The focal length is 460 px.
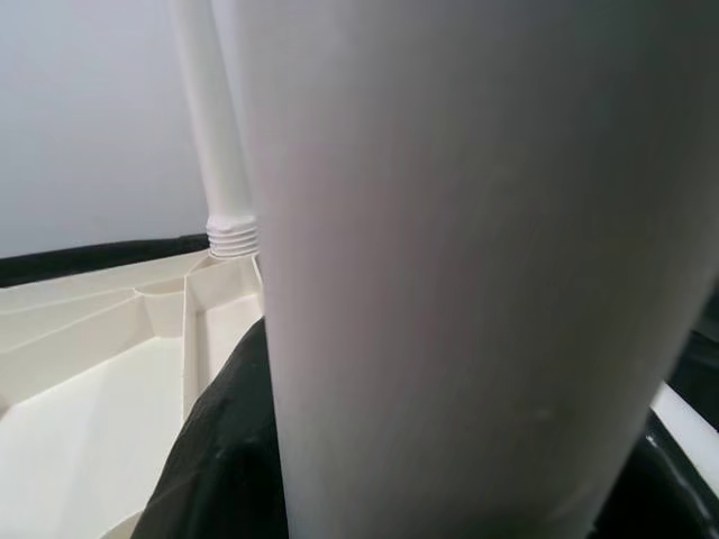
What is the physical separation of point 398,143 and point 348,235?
0.011m

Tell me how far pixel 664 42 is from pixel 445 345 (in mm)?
35

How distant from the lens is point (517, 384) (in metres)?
0.052

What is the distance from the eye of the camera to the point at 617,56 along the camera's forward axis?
0.132ft

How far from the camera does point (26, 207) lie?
0.430 metres

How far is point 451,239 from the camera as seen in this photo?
0.151ft

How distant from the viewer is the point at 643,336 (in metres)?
0.054

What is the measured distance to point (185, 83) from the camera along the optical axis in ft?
0.976

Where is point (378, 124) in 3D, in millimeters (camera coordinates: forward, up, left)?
(45, 14, -2)

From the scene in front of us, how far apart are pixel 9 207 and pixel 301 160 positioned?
0.504 meters

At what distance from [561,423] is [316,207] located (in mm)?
40

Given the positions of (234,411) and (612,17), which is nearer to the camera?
(612,17)

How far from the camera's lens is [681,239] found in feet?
0.163

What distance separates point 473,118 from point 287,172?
21mm

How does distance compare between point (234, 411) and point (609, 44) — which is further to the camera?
point (234, 411)

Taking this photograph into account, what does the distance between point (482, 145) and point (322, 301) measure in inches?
0.97

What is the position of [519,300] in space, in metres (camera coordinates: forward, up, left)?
(0.048, -0.004, -0.017)

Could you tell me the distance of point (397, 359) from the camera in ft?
0.171

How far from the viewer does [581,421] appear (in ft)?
0.186

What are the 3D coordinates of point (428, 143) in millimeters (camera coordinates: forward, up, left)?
(44, 12, -7)

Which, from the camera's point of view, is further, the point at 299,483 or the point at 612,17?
the point at 299,483
